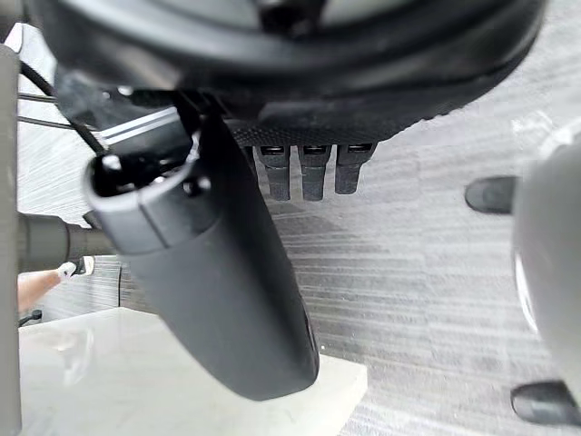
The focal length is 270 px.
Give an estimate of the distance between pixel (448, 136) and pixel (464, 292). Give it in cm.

Roughly 30 centimeters in a straight line.

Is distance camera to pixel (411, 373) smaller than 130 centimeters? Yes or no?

Yes

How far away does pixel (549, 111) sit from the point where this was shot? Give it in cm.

About 46 centimeters.

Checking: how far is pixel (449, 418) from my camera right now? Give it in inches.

Around 21 inches.

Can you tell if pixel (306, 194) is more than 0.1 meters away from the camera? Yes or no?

Yes

